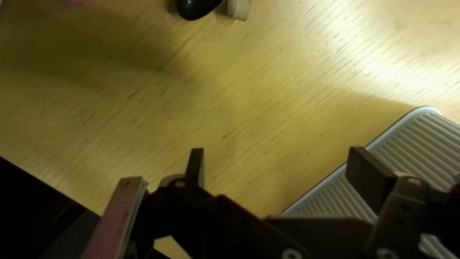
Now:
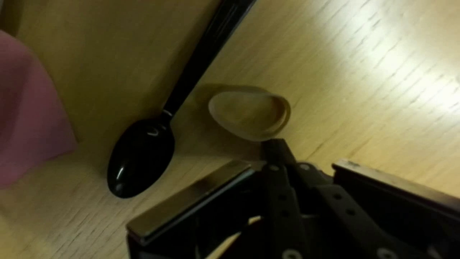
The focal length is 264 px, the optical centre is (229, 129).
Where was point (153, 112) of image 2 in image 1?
out of view
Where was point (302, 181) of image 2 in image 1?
on the gripper
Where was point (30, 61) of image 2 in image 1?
out of view
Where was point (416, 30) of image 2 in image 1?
out of view
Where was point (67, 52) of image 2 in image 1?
out of view
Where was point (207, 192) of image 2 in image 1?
on the gripper
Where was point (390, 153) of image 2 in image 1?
[384, 16]
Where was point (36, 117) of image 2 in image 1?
out of view
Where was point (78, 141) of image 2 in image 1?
out of view
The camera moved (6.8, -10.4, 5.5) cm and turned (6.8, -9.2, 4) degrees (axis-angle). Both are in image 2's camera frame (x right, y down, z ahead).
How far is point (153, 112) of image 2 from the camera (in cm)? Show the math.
Same point in image 1: out of view, so can't triangulate
Depth ≈ 17.3 cm
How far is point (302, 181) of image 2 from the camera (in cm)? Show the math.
Same point in image 1: it moves with the camera, so can't triangulate
Depth ≈ 11.4 cm
